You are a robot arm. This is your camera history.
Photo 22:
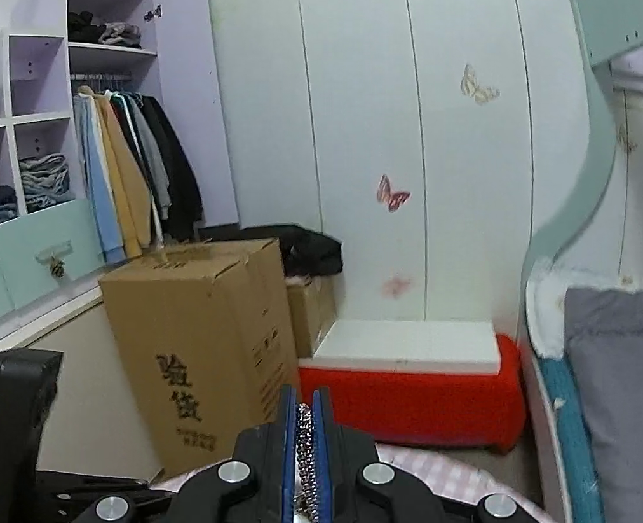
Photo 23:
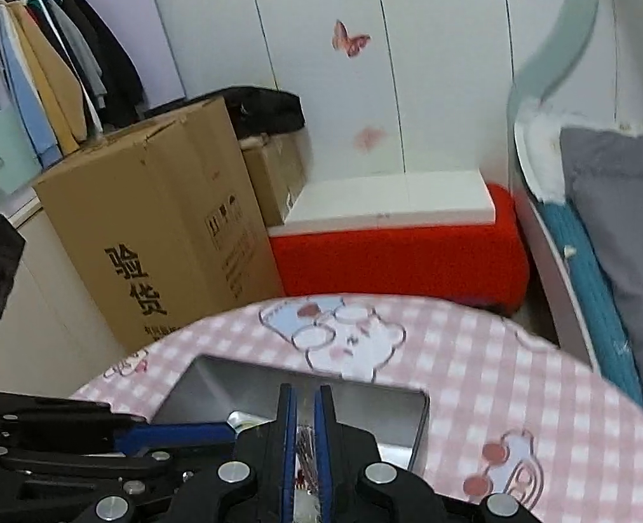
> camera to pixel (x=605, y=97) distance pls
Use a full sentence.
The photo places pixel (x=605, y=97) at a depth of 982 millimetres.
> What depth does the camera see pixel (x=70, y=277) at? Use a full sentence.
In this image, the depth of pixel (x=70, y=277) is roughly 925 millimetres.
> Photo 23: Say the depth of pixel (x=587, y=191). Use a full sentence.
The camera is separated from pixel (x=587, y=191) by 797 millimetres.
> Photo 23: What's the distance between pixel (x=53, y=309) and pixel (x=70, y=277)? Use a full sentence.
The segment joining pixel (x=53, y=309) and pixel (x=70, y=277) has a length of 105 millimetres.
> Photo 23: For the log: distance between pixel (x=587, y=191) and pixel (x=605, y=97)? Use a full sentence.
The segment joining pixel (x=587, y=191) and pixel (x=605, y=97) has a length of 526 millimetres.
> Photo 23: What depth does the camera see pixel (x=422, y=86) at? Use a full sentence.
Pixel (x=422, y=86) lies at roughly 1155 millimetres from the camera.
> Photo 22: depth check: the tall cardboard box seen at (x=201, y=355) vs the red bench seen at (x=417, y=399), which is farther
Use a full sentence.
Seen from the camera, of the tall cardboard box seen at (x=201, y=355) and the red bench seen at (x=417, y=399) the further one is the red bench.
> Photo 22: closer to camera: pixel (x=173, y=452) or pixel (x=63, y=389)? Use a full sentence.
Between pixel (x=173, y=452) and pixel (x=63, y=389), the one closer to the camera is pixel (x=63, y=389).
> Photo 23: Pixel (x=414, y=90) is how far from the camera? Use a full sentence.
The estimated depth of pixel (x=414, y=90) from the camera is 1172 millimetres.
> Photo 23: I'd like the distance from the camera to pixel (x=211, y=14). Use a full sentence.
From where the picture was taken, pixel (x=211, y=14) is about 1113 millimetres away.
